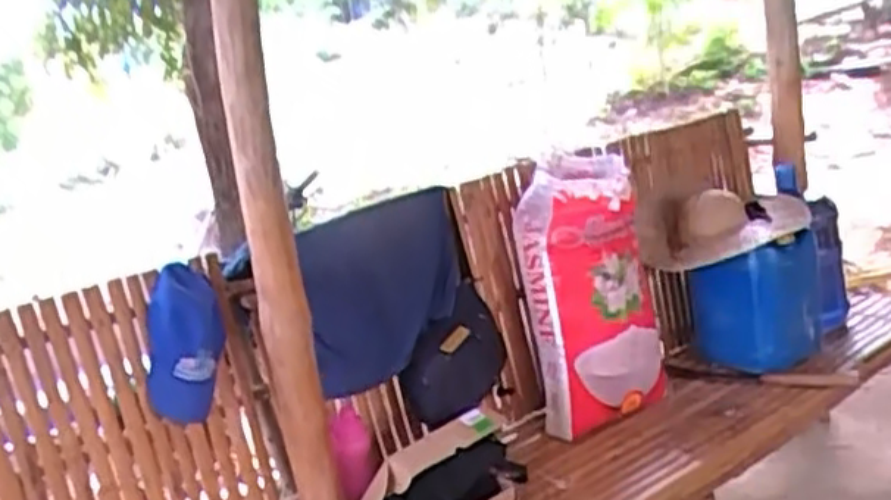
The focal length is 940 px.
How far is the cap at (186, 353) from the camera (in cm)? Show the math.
Edges: (185, 264), (185, 424)
Real size: about 30.7 cm
Apparent size = 424 - 264 = 160 px
Distance from the camera = focal length * real size / apparent size = 940 * 30.7 / 160 = 180.4 cm
